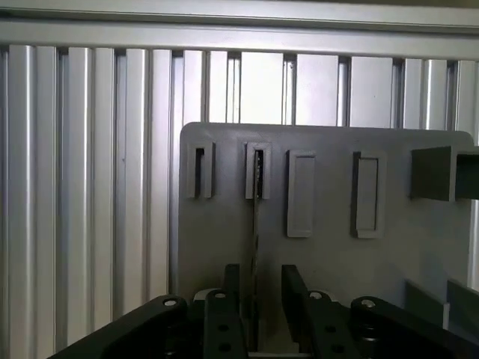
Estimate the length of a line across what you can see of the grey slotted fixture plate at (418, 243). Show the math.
Real size ≈ 20.7 cm
Edge pixels: (178, 227), (469, 237)
Apparent size = √((469 - 178)² + (237 - 227)²) = 291 px
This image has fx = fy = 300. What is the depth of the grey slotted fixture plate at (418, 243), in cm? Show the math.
Depth = focal length × real size / apparent size = 300 × 20.7 / 291 = 21.3 cm
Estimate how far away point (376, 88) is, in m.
0.211
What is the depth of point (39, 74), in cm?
20.4
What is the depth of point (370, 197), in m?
0.197
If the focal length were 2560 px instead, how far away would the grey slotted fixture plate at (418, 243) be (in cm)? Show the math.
Depth = focal length × real size / apparent size = 2560 × 20.7 / 291 = 182.1 cm
